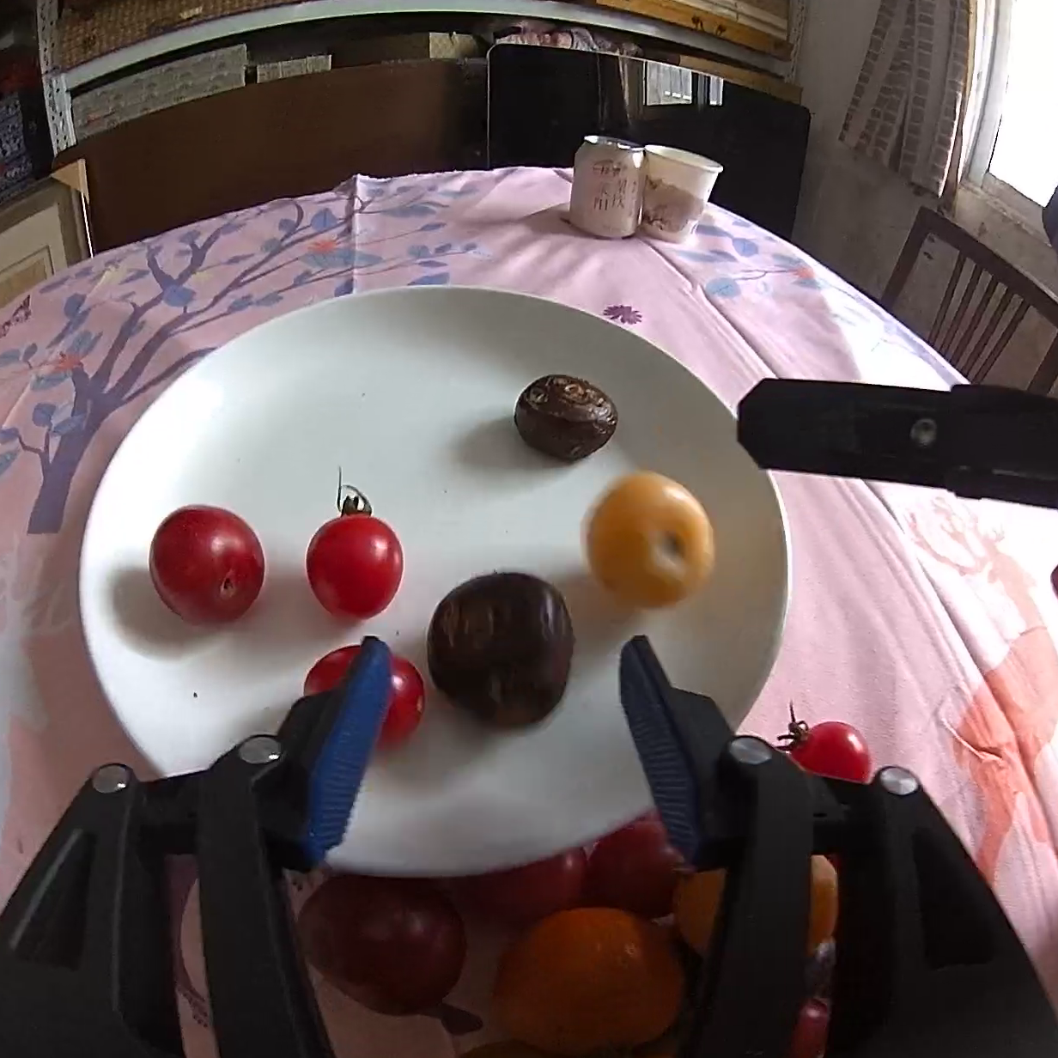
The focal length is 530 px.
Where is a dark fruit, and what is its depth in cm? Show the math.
Pixel: (499, 637)
Opposite edges: (501, 573), (501, 726)
Span in pixels = 726 - 573 = 153 px
Physical span ≈ 4.5 cm
Distance = focal length * physical span / span in pixels = 530 * 4.5 / 153 = 15.6 cm
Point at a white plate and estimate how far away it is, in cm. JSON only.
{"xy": [404, 386], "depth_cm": 24.4}
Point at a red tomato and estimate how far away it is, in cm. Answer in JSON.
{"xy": [408, 688], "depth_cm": 13.3}
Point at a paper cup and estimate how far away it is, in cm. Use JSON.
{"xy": [680, 180], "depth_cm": 37.8}
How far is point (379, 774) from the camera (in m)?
0.133
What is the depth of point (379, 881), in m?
0.097
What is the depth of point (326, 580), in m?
0.151
